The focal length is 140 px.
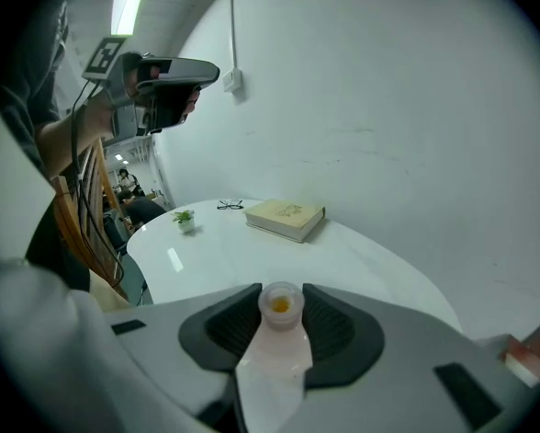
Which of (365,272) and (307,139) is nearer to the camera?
(365,272)

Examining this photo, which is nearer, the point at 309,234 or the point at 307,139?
the point at 309,234

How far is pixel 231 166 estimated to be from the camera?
783 millimetres

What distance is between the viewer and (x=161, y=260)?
1.227 ft

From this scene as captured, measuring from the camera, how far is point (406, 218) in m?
0.29

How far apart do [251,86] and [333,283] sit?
2.481ft

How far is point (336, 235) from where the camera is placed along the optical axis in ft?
1.16

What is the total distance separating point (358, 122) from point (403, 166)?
17.2 cm

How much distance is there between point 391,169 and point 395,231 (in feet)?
0.61

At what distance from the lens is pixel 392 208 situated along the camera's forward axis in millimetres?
314

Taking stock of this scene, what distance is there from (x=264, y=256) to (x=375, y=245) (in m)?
0.28

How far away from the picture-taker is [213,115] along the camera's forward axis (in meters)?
0.72

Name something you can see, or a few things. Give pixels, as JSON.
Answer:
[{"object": "small container", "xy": [281, 305]}]

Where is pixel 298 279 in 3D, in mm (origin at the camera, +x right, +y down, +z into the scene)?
(54, 126, 259)

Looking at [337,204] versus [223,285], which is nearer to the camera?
[223,285]

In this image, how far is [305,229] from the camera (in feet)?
1.14

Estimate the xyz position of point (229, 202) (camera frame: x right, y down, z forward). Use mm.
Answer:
(-230, -77, 766)

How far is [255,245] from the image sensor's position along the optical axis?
1.269 feet
